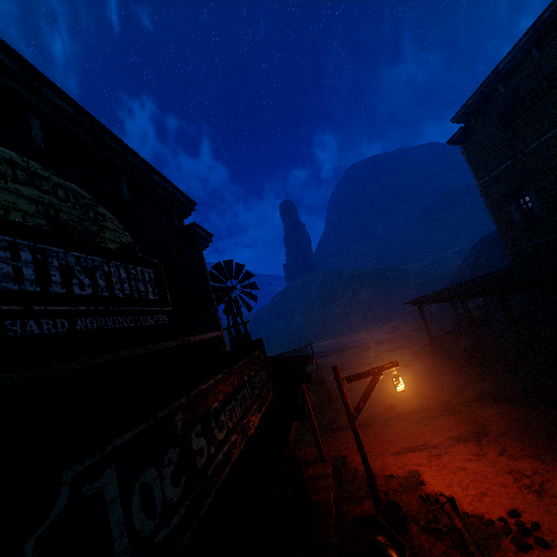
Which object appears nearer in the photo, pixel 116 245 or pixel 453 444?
pixel 116 245

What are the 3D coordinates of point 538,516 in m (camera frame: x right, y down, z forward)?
(4.90, 4.49, 5.25)

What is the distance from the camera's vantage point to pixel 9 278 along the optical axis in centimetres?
291

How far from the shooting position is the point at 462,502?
607 cm

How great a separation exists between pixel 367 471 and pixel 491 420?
5.12m

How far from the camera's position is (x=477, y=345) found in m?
13.6

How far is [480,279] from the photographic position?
14.6 m

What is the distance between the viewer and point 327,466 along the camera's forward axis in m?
7.11

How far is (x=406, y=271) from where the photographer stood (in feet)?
178

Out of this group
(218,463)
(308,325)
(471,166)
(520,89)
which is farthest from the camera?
(308,325)

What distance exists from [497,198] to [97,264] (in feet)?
59.2

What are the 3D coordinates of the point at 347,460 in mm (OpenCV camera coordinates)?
(2217, 5841, 8922)

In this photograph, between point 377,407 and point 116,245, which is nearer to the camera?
point 116,245

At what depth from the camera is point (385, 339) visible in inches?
1147

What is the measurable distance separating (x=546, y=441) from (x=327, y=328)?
43.3 metres

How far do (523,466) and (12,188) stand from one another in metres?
11.0

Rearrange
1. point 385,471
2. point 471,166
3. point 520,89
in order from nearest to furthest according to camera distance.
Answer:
point 385,471 < point 520,89 < point 471,166

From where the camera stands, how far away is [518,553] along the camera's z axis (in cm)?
471

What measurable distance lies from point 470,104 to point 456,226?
6093cm

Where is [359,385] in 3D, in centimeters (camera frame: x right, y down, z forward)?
(476, 630, 1647)

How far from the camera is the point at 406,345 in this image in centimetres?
2361

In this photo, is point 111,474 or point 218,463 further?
point 218,463

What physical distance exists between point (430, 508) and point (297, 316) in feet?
184
